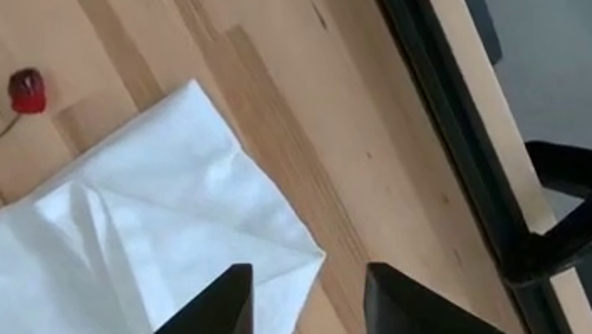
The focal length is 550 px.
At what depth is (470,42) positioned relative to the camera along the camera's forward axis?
0.30 m

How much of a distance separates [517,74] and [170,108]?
107.0 centimetres

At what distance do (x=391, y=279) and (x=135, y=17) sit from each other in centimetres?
23.7

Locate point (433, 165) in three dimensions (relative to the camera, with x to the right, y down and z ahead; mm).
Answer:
(78, -1, 316)

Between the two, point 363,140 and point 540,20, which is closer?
point 363,140

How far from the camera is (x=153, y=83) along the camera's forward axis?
0.954 ft

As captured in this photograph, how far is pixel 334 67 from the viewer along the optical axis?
0.30m

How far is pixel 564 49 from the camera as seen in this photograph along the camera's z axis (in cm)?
120.5

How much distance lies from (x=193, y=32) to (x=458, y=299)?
218 mm

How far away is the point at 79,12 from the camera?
282 millimetres

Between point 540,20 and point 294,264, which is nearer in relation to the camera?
point 294,264

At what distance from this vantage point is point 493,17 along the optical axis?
1171 mm

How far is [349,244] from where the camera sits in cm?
31.6

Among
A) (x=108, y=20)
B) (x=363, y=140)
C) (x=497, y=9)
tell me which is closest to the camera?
(x=108, y=20)

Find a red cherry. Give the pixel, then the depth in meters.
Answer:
(25, 93), 0.265 meters

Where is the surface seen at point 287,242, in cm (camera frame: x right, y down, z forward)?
(-0.5, 4.2, 30.1)

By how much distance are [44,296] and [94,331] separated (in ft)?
0.11

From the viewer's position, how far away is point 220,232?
0.29 metres
